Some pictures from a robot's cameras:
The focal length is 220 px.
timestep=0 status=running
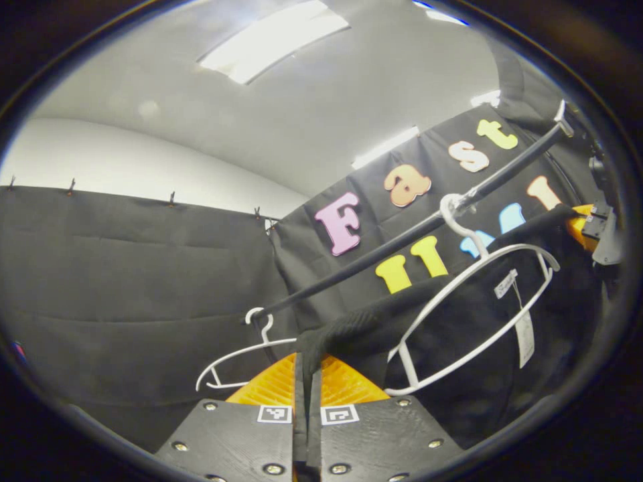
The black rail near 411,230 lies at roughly 11 inches from the camera.
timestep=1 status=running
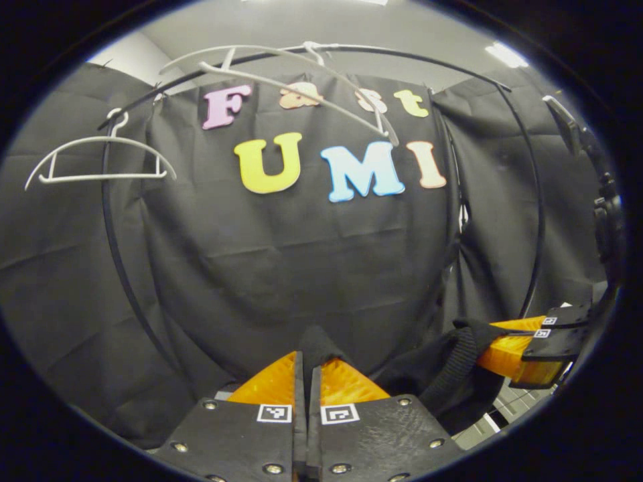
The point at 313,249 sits 34 inches from the camera.
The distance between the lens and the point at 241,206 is 33 inches.
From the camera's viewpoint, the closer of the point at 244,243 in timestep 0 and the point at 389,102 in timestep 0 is the point at 244,243 in timestep 0.
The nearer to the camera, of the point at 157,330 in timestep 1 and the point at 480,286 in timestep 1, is the point at 157,330 in timestep 1.
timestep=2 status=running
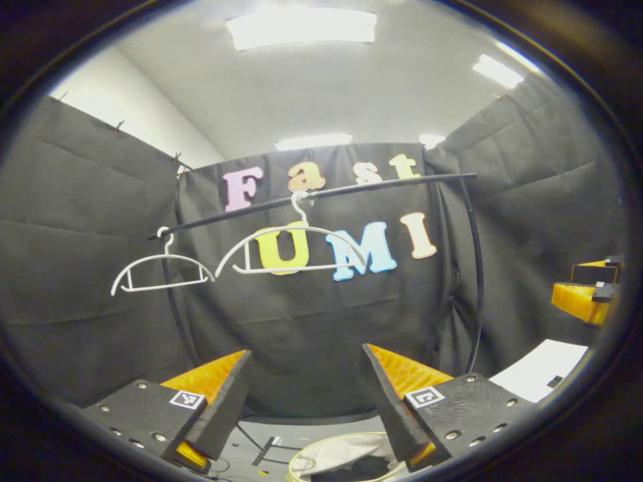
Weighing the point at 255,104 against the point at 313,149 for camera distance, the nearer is the point at 313,149.
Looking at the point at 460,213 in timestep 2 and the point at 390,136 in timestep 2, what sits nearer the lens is the point at 460,213 in timestep 2.
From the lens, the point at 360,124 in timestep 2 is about 98 inches away.
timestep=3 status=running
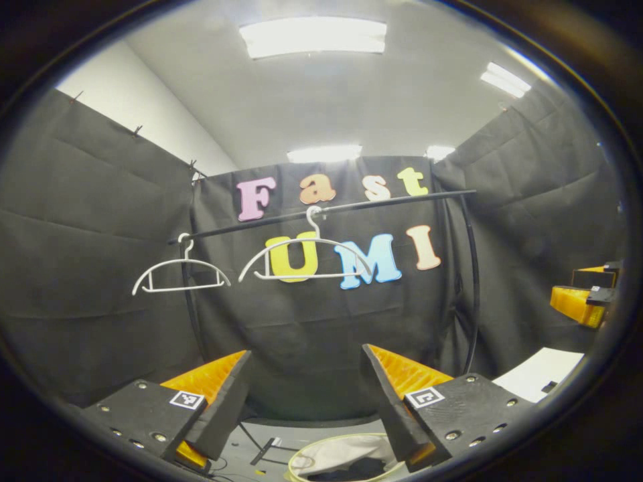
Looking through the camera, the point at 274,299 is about 44 inches away.
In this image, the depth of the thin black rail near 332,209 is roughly 23 inches.
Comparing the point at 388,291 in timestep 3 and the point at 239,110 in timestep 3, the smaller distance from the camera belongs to the point at 388,291 in timestep 3.
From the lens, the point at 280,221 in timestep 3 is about 24 inches away.
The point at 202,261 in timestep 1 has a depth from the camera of 32 inches.
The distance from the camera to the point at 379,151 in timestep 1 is 35 inches.
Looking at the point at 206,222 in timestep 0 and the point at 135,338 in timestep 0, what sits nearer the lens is the point at 135,338 in timestep 0.
